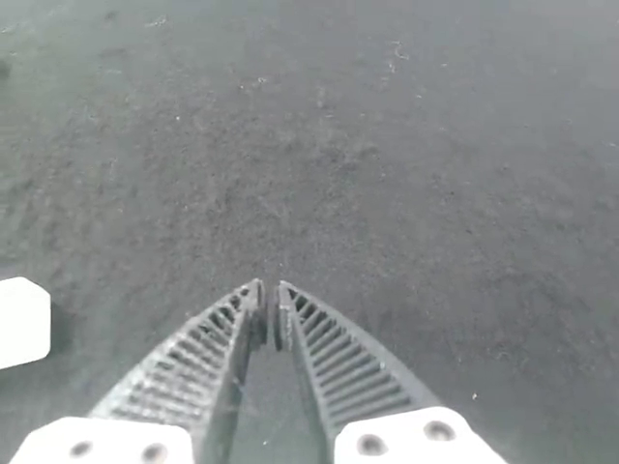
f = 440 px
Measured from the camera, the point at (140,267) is 7.9 inches away.
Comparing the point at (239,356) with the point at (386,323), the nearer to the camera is the point at (239,356).
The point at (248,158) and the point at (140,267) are 3.2 inches apart.
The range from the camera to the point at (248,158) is 9.4 inches.
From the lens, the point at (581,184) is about 9.5 inches away.
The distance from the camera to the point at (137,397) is 3.5 inches.
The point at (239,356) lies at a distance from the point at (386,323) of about 3.9 inches.
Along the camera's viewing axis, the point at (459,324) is 7.7 inches out.
